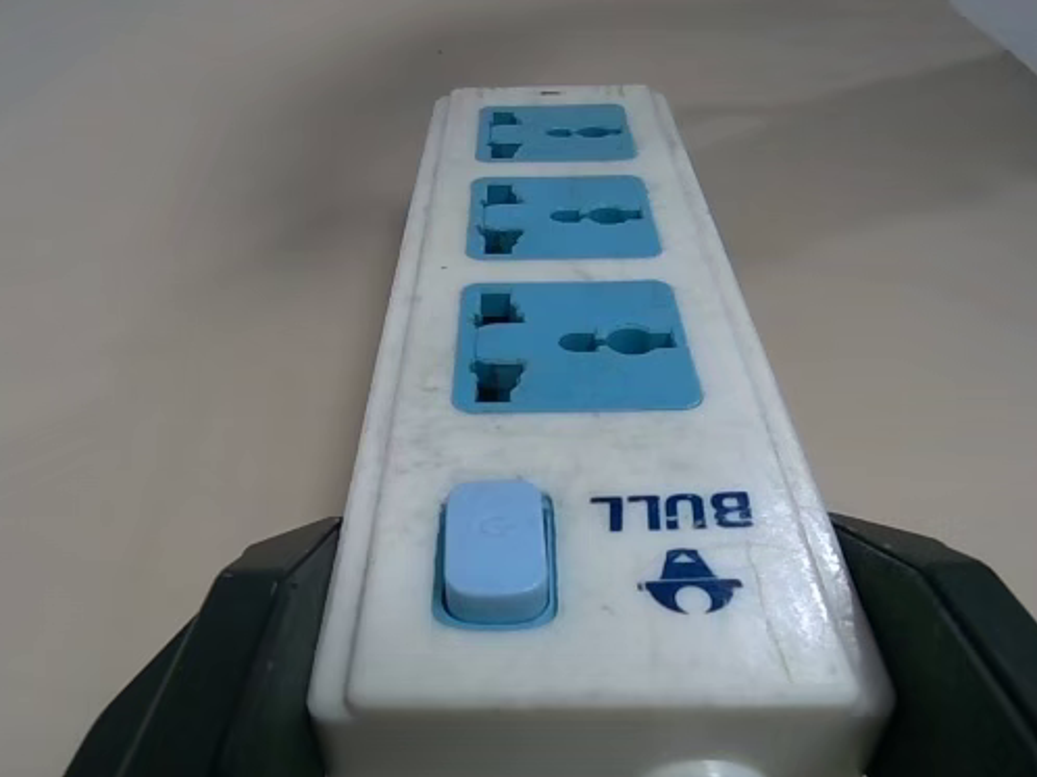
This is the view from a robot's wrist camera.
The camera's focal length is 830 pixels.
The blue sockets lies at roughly 12.0 cm from the camera.
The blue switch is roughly 1.2 cm across.
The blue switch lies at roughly 8.5 cm from the camera.
